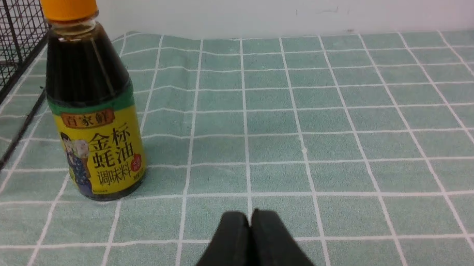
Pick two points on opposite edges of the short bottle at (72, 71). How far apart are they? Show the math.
Actual size ≈ 4.8 cm
Edges: (46, 79), (119, 57)
Size in the image = √((119 − 46)² + (79 − 57)²) = 76 px
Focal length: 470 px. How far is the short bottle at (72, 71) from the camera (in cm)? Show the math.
Distance from the camera = focal length × actual size / size in the image = 470 × 4.8 / 76 = 29.7 cm
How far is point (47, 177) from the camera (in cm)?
38.3
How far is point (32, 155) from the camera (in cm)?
40.8
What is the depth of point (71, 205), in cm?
35.6
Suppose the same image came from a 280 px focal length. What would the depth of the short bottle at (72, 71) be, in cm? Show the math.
Distance from the camera = focal length × actual size / size in the image = 280 × 4.8 / 76 = 17.7 cm
